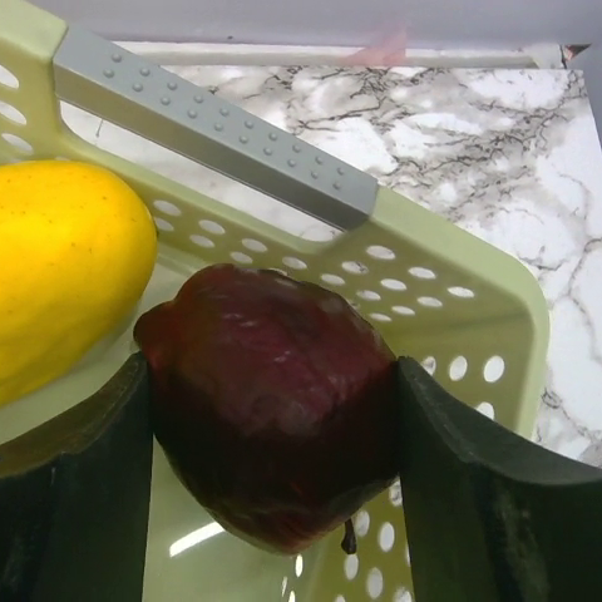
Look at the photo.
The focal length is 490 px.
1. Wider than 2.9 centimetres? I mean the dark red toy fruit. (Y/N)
Y.
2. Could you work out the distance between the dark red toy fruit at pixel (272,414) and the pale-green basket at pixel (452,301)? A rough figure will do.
8 centimetres.
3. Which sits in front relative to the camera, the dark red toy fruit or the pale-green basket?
The dark red toy fruit.
